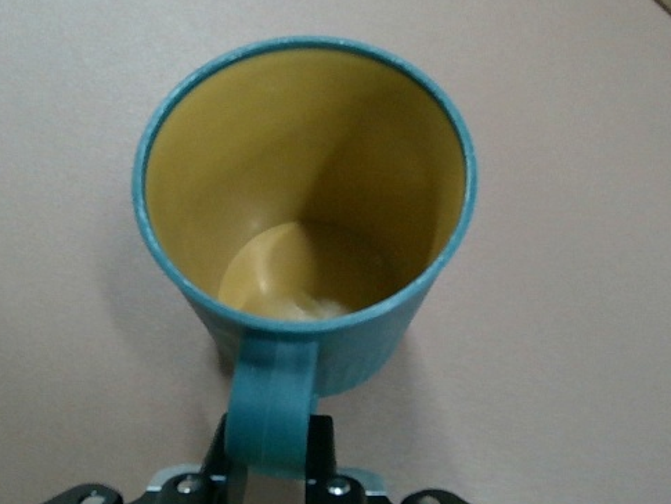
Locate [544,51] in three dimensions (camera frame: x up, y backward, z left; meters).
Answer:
(0.103, -0.284, -0.108)

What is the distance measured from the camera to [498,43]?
0.932 ft

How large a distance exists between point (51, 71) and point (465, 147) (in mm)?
221

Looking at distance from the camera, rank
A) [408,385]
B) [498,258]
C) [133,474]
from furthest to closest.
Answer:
[498,258] → [408,385] → [133,474]

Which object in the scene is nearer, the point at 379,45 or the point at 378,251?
the point at 378,251

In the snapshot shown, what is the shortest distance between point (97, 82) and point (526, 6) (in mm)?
228

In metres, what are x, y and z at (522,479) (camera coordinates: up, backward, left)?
(-0.083, -0.196, -0.068)

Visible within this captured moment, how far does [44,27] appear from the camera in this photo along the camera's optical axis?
10.47 inches

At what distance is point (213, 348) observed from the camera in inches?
8.12

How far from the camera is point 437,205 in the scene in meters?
0.149

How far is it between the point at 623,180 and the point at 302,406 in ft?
0.688

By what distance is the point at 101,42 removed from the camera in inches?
10.41

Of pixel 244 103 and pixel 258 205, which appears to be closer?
pixel 244 103

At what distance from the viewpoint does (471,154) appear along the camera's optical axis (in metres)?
0.126

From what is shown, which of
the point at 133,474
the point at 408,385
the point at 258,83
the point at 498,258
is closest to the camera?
the point at 258,83

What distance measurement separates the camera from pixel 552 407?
20.8cm

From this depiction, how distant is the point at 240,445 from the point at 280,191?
104 mm

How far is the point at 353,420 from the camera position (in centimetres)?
20.0

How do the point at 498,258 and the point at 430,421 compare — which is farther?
the point at 498,258

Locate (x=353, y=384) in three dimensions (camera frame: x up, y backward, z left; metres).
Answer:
(-0.044, -0.180, -0.006)

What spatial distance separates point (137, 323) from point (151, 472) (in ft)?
0.185

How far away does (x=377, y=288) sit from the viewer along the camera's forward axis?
0.694ft

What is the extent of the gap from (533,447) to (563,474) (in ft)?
0.044
